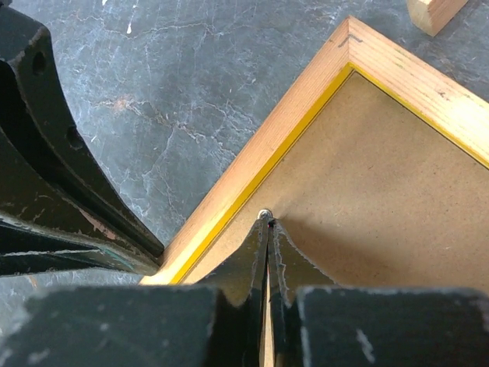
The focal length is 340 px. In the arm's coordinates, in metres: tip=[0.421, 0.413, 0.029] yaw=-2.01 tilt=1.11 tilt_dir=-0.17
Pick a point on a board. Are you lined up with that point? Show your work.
Board: pixel (395, 210)
Where the gripper would land if it went straight down: (285, 227)
Gap right in the image ~ 0.054 m
Gap up in the image ~ 0.005 m
Image right, in the arm's axes = (cos(yaw), sin(yaw)) = (cos(-2.01), sin(-2.01)) = (-0.425, -0.905)
Image up, in the arm's axes = (-sin(yaw), cos(yaw)) = (0.905, -0.425)
Move = gap right * image right + gap up * image up = 0.054 * (-0.425, -0.905) + 0.005 * (0.905, -0.425) = (-0.018, -0.051) m
New position = tip + move = (0.421, 0.413) + (-0.018, -0.051) = (0.403, 0.362) m
Length of the move = sqrt((-0.018)**2 + (-0.051)**2) = 0.054 m
Lined up (within 0.02 m)? 0.054 >= 0.02, so no
